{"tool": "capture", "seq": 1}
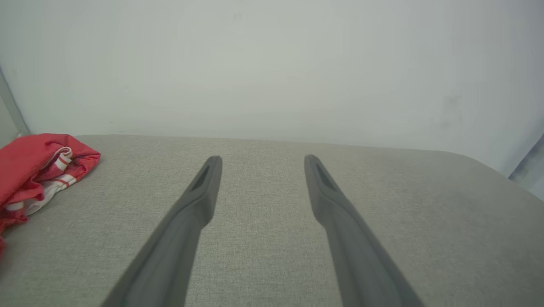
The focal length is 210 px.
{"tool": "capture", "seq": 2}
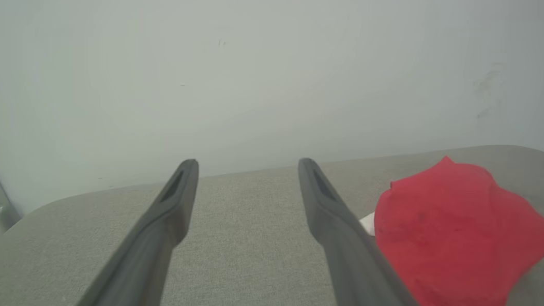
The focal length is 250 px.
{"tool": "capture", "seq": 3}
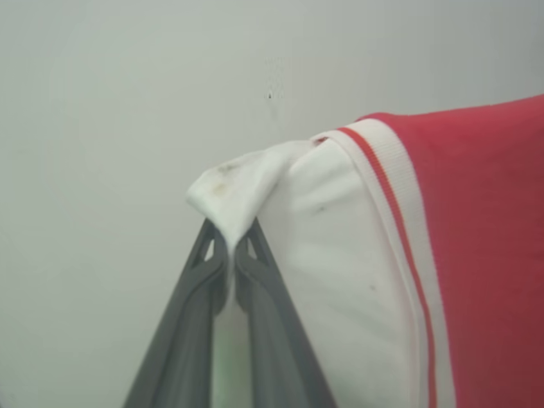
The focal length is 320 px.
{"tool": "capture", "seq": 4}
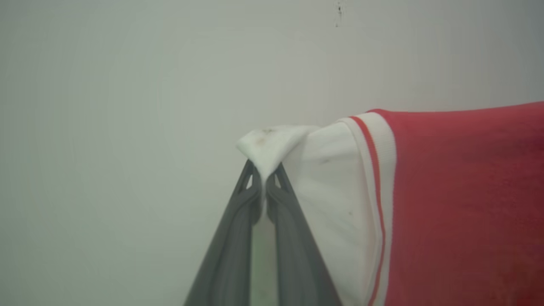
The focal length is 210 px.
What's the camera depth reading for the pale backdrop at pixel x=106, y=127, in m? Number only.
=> 0.257
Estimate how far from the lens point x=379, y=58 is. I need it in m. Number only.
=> 0.251
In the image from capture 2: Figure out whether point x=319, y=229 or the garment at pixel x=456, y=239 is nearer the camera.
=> point x=319, y=229
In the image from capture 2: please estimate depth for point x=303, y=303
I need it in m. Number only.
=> 0.245
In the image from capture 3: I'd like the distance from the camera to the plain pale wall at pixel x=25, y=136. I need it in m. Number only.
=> 0.554
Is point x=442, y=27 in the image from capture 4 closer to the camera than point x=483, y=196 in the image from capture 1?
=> yep
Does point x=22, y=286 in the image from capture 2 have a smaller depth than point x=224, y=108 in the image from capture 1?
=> yep
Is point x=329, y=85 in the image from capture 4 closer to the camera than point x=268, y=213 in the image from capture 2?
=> yep
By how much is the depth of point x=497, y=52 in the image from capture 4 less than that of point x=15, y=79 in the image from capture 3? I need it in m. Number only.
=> 0.289
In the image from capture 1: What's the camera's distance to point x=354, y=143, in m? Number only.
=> 0.718
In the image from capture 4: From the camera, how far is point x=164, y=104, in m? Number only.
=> 0.255
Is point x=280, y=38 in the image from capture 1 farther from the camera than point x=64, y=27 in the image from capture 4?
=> yep
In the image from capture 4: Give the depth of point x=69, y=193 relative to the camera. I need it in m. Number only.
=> 0.266
